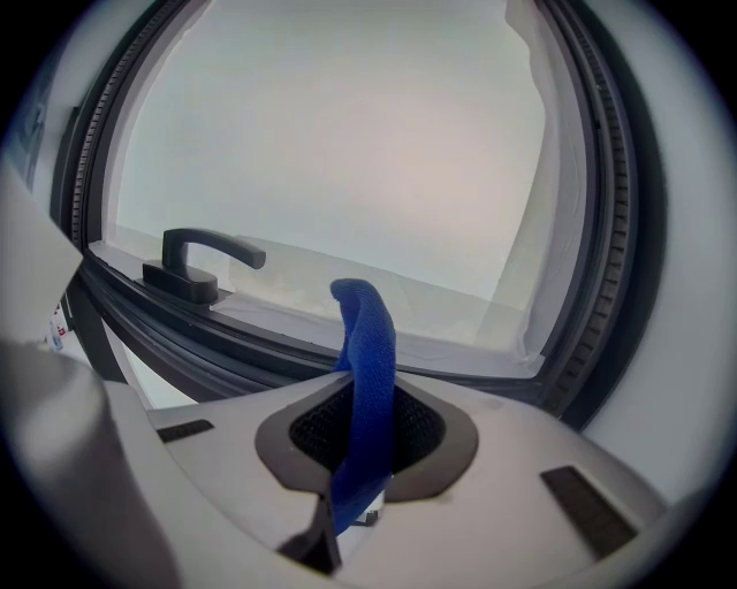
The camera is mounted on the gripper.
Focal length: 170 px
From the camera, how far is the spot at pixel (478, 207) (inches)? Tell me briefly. Approximately 5.0 inches.
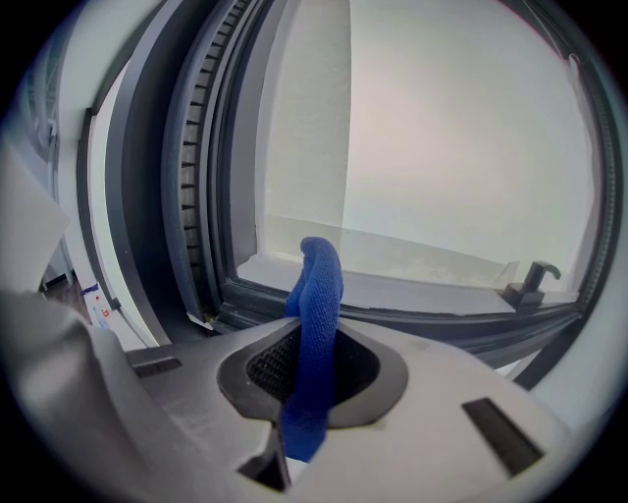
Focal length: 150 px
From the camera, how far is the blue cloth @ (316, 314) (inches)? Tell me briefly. Approximately 3.1 inches.
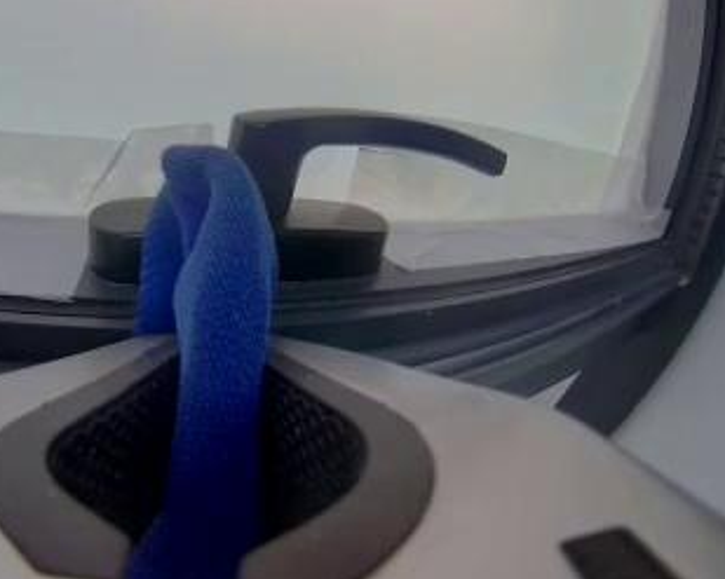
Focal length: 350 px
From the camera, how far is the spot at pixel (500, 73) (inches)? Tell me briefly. Approximately 6.9 inches.
